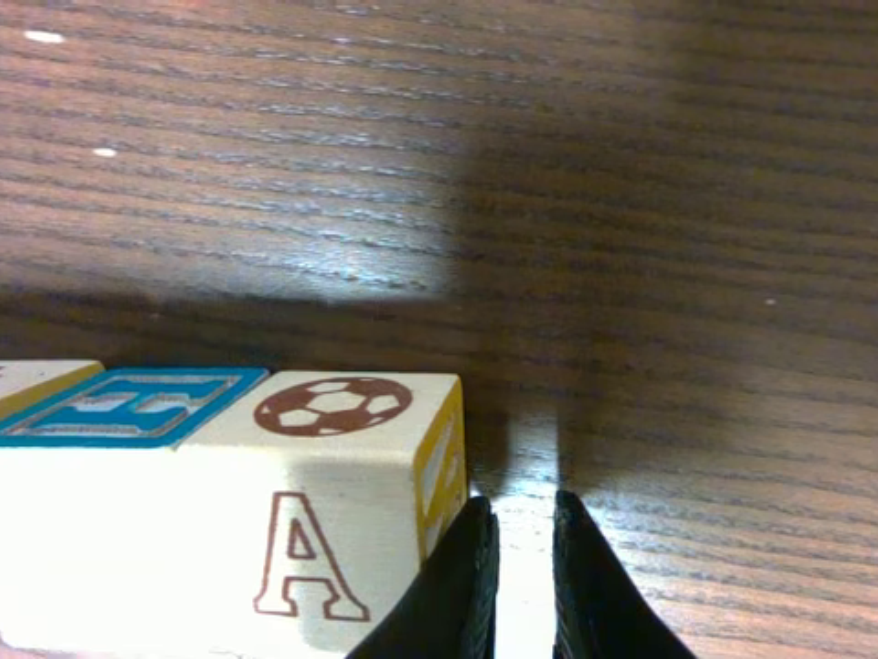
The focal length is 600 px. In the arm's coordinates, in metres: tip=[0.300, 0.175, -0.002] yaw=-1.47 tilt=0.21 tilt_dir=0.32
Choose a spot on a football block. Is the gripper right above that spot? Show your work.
Football block: at (205, 509)
Where the gripper would land: (512, 513)
Error right in the picture ~ -0.036 m
Error up in the picture ~ 0.017 m
Picture right, in the arm's axes = (cos(yaw), sin(yaw)) = (cos(-1.47), sin(-1.47)) = (0.101, -0.995)
Picture up, in the arm's axes = (-sin(yaw), cos(yaw)) = (0.995, 0.101)
Move = error right * picture right + error up * picture up = -0.036 * (0.101, -0.995) + 0.017 * (0.995, 0.101) = (0.013, 0.038) m
Target = tip + move = (0.300, 0.175) + (0.013, 0.038) = (0.313, 0.213) m
Length of the move = sqrt(0.013**2 + 0.038**2) = 0.040 m
Lined up (within 0.02 m)? 0.040 >= 0.02, so no
